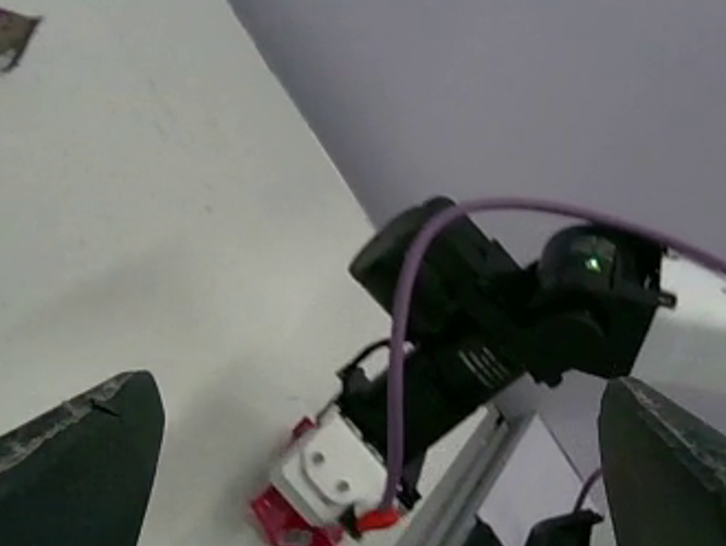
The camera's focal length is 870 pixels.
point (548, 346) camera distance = 463 mm
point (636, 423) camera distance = 124 mm
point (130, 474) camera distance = 137 mm
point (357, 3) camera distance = 838 mm
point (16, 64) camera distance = 598 mm
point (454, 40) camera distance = 809 mm
